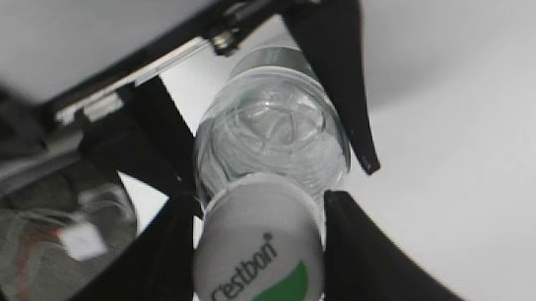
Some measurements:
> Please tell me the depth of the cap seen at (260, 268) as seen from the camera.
0.105 meters
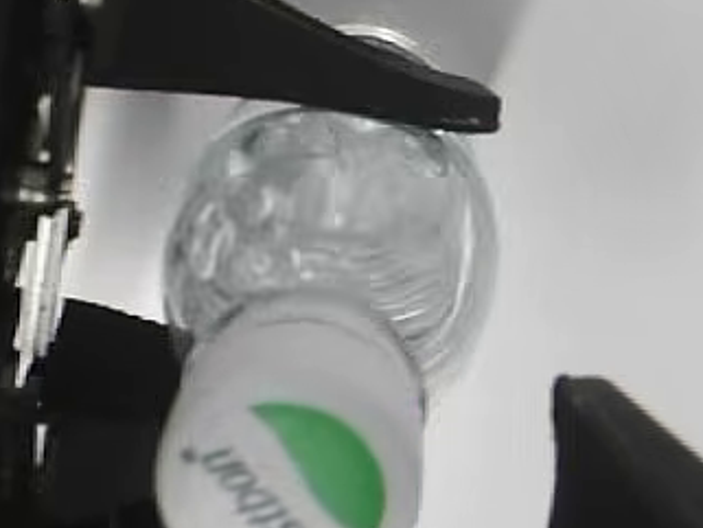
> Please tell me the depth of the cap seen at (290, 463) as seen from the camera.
0.121 meters
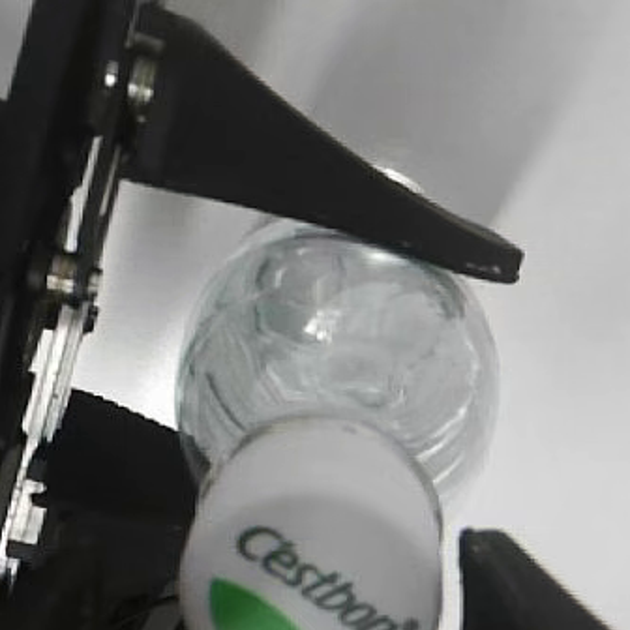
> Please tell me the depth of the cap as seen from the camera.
0.101 meters
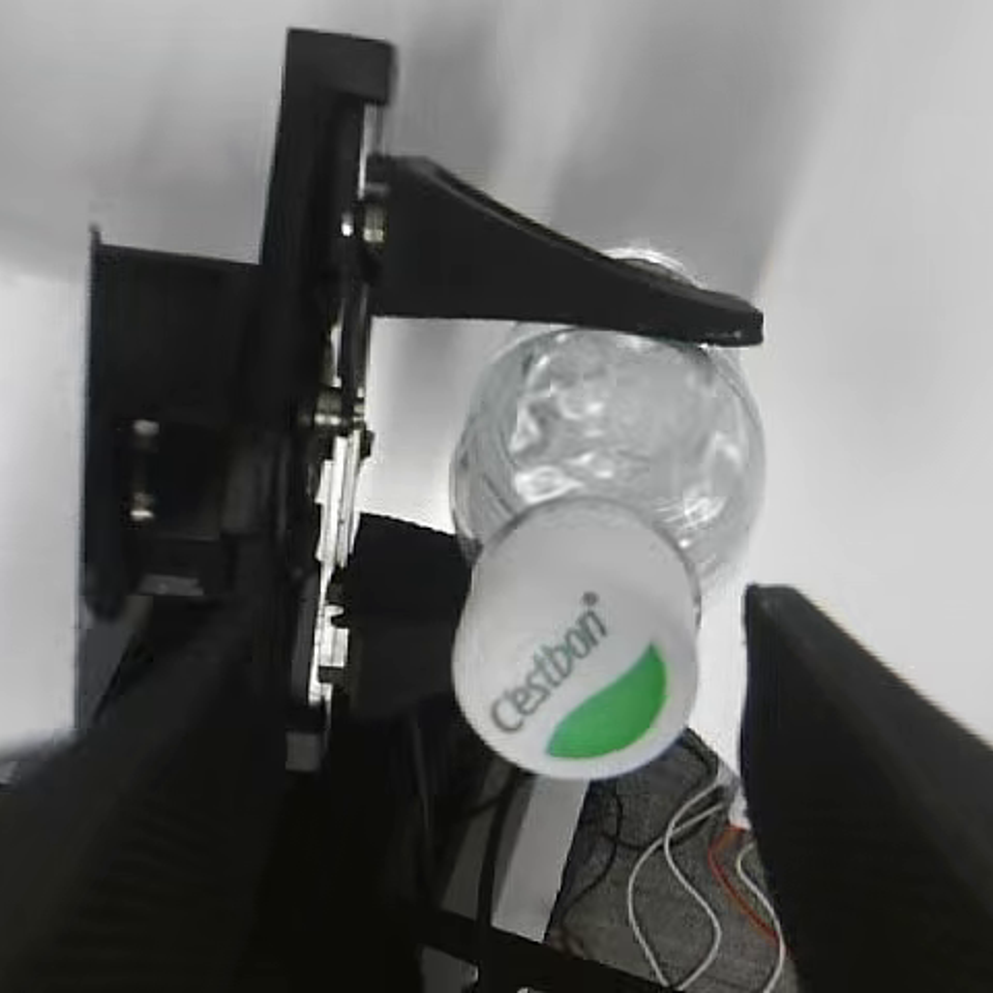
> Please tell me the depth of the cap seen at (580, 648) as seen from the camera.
0.122 meters
